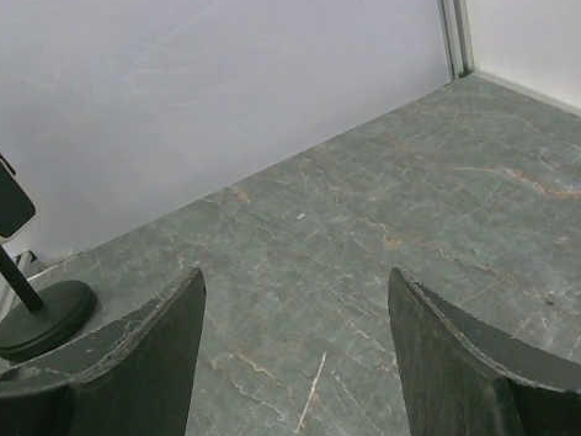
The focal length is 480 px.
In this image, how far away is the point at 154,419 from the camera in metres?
0.098

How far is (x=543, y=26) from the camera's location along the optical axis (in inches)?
22.20

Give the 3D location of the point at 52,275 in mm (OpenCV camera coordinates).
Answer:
(-316, 76, 645)

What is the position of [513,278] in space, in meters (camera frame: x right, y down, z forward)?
(0.179, 0.049, 0.380)

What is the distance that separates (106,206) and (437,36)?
567mm

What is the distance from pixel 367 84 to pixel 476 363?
0.711 metres

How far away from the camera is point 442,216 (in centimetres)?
47.0

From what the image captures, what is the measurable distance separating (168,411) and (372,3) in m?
0.690

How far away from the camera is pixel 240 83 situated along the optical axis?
69.0 centimetres

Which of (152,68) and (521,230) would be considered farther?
(152,68)

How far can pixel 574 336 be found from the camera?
324 millimetres

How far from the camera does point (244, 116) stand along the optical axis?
2.345 feet

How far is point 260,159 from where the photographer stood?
75.5 cm

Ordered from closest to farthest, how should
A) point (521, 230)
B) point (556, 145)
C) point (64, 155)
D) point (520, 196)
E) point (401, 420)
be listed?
point (401, 420)
point (521, 230)
point (520, 196)
point (556, 145)
point (64, 155)

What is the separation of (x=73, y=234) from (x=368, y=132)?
463mm

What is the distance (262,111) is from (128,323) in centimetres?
64.4

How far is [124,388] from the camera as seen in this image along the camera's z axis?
0.082 metres

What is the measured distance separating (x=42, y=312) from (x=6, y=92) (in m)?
0.287

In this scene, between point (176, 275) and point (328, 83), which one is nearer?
point (176, 275)

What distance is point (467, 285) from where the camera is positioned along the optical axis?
0.392 m

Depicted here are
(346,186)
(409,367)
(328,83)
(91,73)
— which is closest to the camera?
(409,367)

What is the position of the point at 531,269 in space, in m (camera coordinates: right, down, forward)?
(0.194, 0.041, 0.382)
